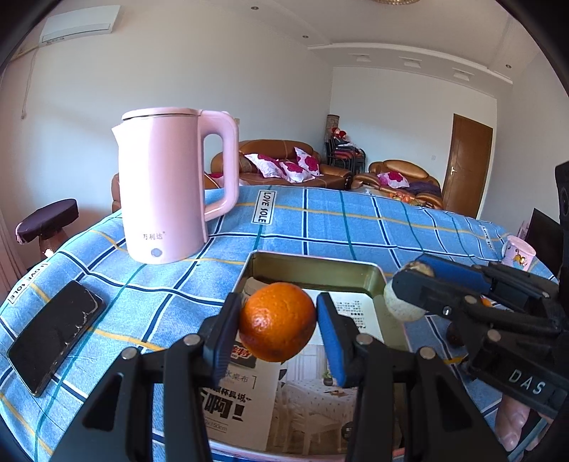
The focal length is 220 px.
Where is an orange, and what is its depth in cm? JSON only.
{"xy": [277, 321], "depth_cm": 9.8}
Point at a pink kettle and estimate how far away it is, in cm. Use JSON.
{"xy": [164, 192], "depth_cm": 25.3}
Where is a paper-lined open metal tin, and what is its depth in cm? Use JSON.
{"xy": [313, 259], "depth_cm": 24.1}
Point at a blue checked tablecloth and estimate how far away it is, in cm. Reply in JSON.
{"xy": [355, 227], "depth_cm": 39.0}
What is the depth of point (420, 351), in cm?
6.4
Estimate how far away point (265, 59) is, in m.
2.297
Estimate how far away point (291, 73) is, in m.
2.779
